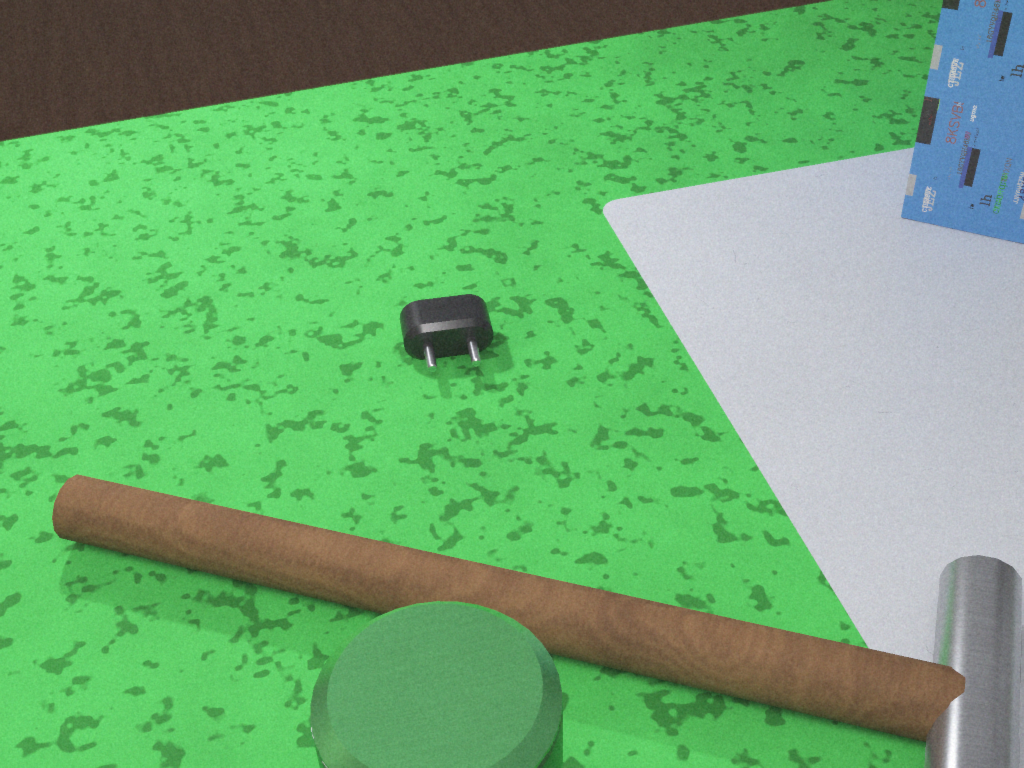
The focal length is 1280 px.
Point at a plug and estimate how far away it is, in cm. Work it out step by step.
Position in the image: (446, 328)
Endpoints: (403, 338), (491, 327)
Size in the image = √((491 − 403)² + (338 − 327)²) = 89 px
Actual size ≈ 3.9 cm
Distance from the camera = focal length × actual size ÷ size in the image = 1280 × 3.9 ÷ 89 = 56.1 cm
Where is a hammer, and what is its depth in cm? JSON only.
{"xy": [613, 626], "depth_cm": 41.5}
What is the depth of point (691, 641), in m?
0.41
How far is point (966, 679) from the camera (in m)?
0.39
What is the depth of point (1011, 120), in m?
0.58
